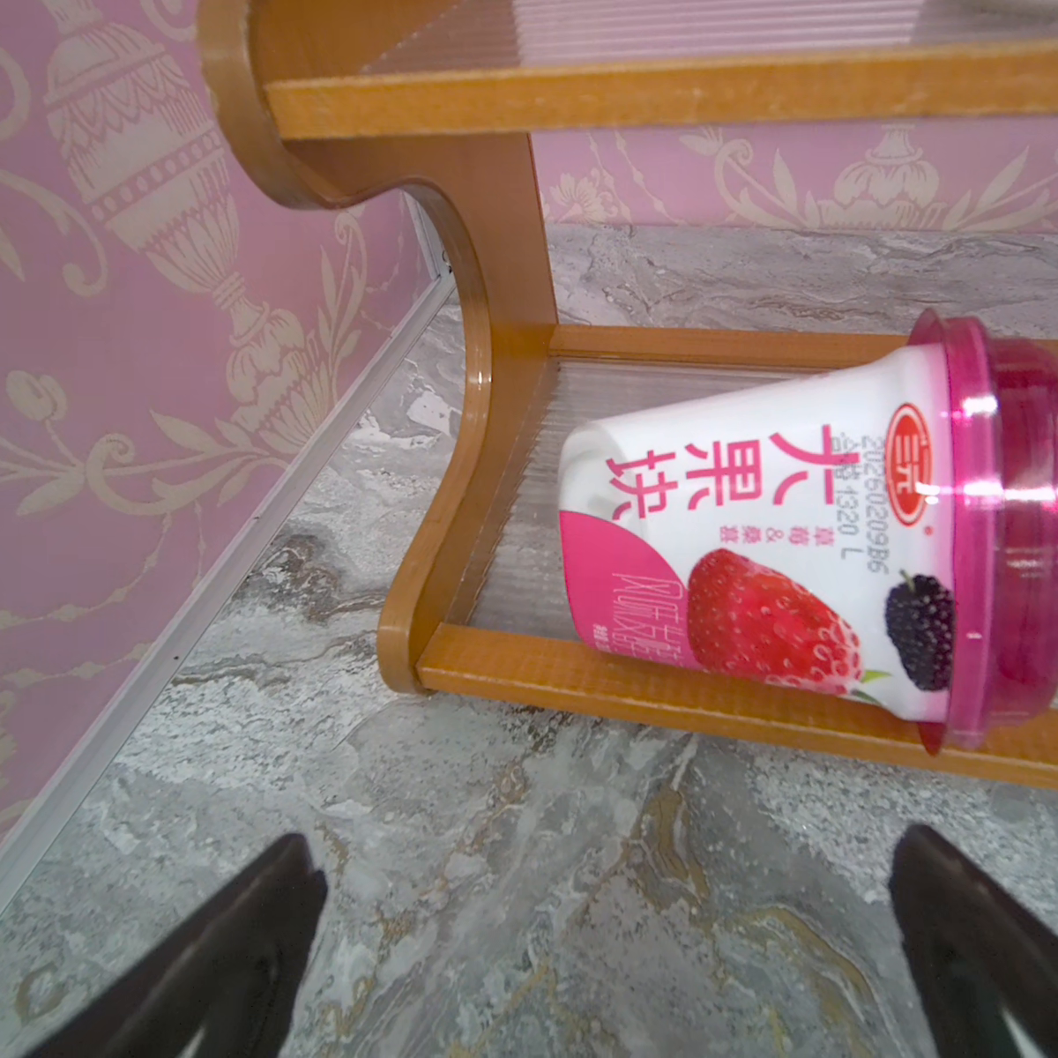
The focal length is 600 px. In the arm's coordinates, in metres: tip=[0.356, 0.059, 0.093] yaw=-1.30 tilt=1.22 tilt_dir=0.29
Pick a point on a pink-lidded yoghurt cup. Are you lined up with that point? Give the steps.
Pink-lidded yoghurt cup: at (822, 534)
Where the gripper would land if it went straight down: (629, 954)
Gap right in the picture ~ 0.048 m
Gap up in the picture ~ 0.059 m
Picture right, in the arm's axes = (cos(yaw), sin(yaw)) = (cos(-1.30), sin(-1.30)) = (0.267, -0.964)
Picture up, in the arm's axes = (-sin(yaw), cos(yaw)) = (0.964, 0.267)
Move = gap right * picture right + gap up * picture up = 0.048 * (0.267, -0.964) + 0.059 * (0.964, 0.267) = (0.070, -0.031) m
Target = tip + move = (0.356, 0.059) + (0.070, -0.031) = (0.426, 0.028) m
Distance to move = sqrt(0.070**2 + (-0.031)**2) = 0.077 m
Lined up (within 0.02 m)? 0.077 >= 0.02, so no
